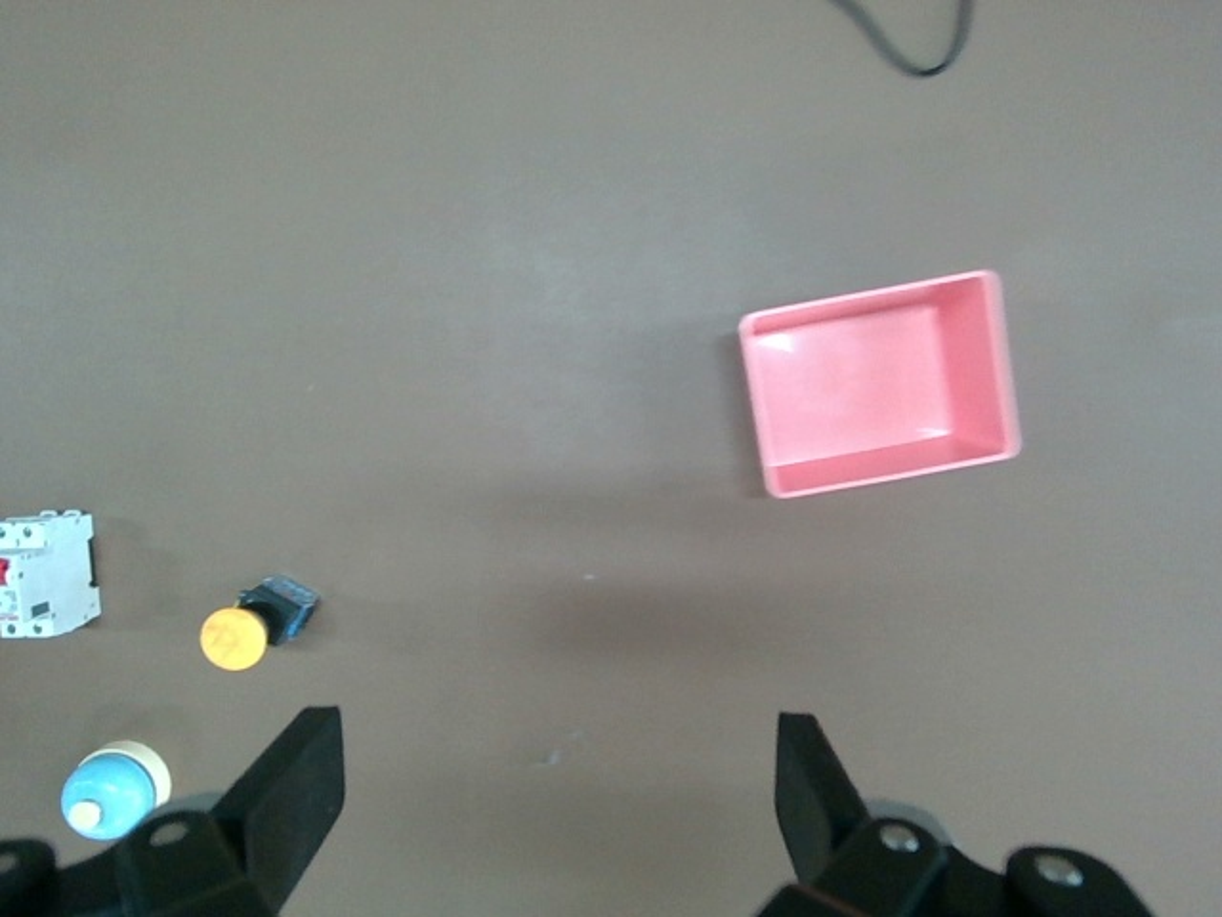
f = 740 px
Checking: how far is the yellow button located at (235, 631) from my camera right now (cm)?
44.3

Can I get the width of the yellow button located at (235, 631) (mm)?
40

